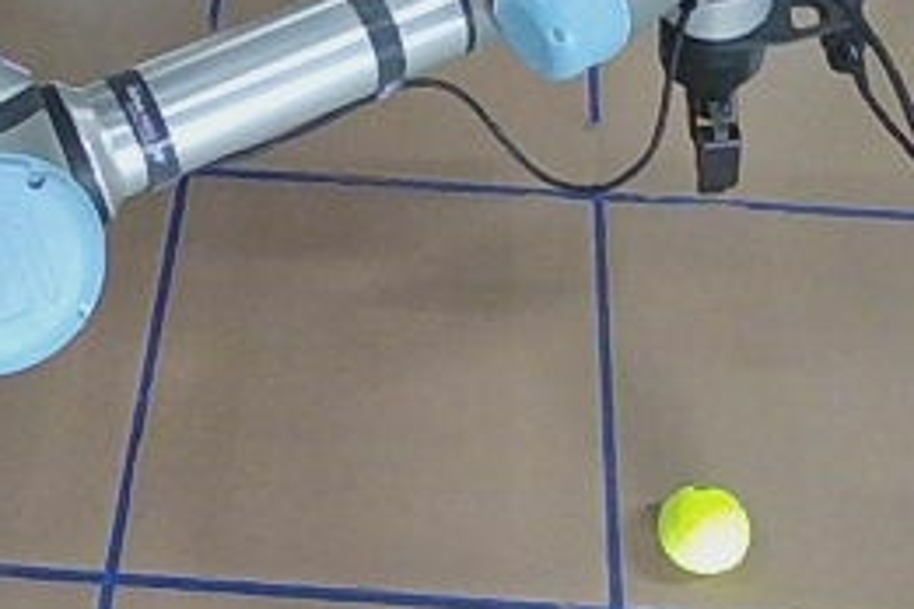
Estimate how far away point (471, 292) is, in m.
1.176
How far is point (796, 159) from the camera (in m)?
1.264
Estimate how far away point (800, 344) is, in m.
1.145
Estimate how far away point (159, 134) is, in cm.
79.6
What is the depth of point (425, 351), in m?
1.140
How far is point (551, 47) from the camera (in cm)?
76.0
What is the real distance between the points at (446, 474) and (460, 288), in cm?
18.3
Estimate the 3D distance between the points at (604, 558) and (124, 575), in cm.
38.2
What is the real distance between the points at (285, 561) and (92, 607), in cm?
15.4
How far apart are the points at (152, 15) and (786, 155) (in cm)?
66.3
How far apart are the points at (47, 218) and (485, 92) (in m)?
0.752
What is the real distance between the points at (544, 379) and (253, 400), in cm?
25.3
